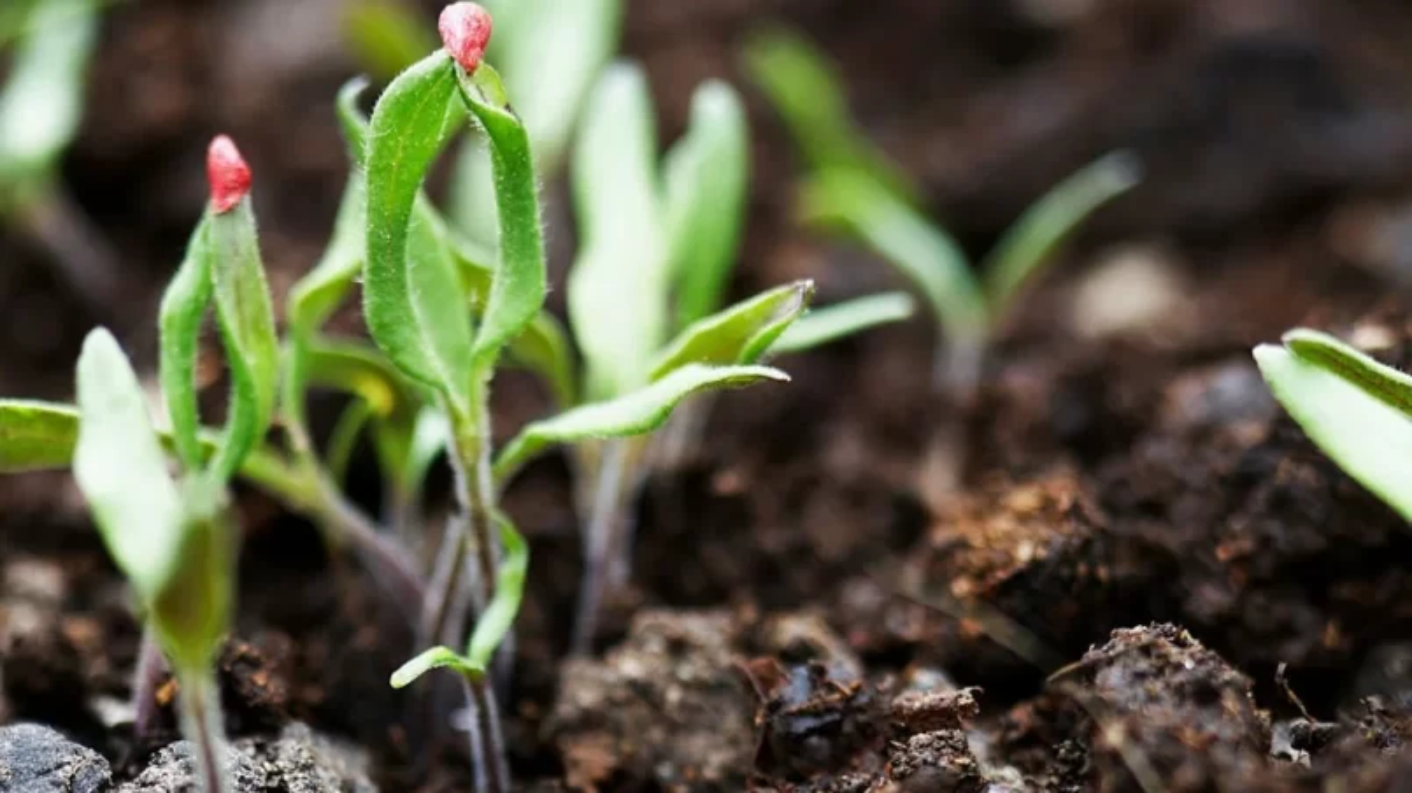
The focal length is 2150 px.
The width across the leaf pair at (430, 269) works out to 9 mm.
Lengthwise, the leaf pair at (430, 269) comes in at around 19 mm.
